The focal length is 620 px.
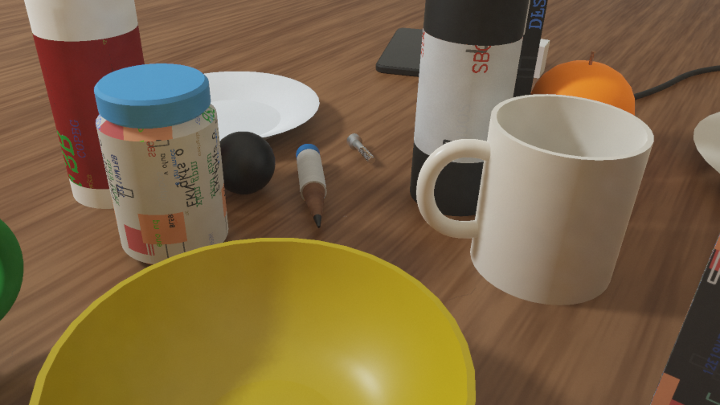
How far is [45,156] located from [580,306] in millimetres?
390

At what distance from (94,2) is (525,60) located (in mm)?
280

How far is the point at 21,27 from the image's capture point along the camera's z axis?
2.414 ft

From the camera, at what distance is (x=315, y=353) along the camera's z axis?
288 mm

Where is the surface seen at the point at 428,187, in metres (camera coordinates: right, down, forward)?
(0.038, -0.008, 0.336)

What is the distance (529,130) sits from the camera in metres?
0.366

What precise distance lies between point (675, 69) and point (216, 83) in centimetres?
49.2

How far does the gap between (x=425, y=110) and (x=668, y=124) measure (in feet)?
0.930

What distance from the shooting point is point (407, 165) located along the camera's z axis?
46.7cm

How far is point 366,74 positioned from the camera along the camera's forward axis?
0.634m

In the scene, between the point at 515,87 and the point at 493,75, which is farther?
the point at 515,87

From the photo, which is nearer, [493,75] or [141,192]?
[141,192]

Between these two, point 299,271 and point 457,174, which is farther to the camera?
point 457,174

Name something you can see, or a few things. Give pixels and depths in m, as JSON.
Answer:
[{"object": "bolt", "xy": [360, 147], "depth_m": 0.473}, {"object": "mug", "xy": [546, 197], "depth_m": 0.304}, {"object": "jar", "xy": [161, 159], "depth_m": 0.312}, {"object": "marker", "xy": [312, 180], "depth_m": 0.408}]

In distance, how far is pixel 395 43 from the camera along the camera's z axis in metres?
0.698

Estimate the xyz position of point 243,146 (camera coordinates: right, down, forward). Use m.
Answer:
(-0.075, -0.036, 0.399)

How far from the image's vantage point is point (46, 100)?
1.810 ft

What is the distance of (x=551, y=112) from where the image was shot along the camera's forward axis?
1.183ft
